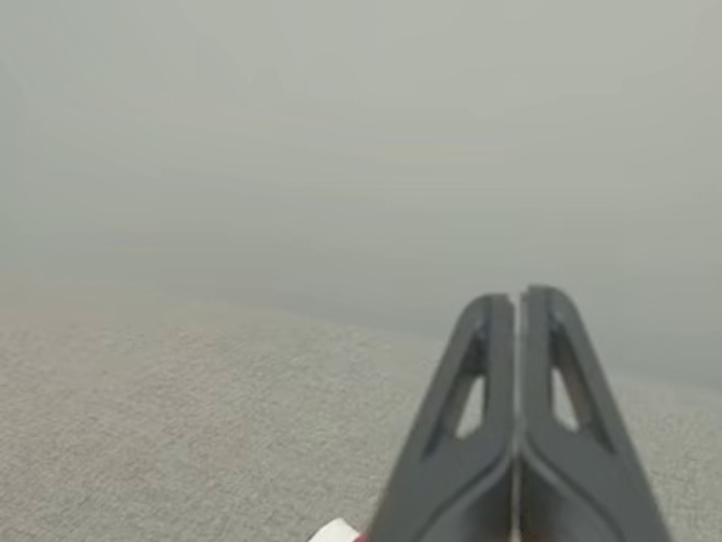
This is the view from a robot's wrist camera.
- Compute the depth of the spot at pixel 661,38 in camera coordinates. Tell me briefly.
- 57.6 cm, roughly.
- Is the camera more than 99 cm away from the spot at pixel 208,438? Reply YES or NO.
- NO.
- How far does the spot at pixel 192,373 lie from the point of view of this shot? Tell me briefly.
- 46.3 cm.
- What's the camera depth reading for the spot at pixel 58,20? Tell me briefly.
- Approximately 82.4 cm.
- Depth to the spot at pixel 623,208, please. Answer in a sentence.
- The spot at pixel 623,208 sits about 64.5 cm away.
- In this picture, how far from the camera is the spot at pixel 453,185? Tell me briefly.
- Somewhere near 70.6 cm.
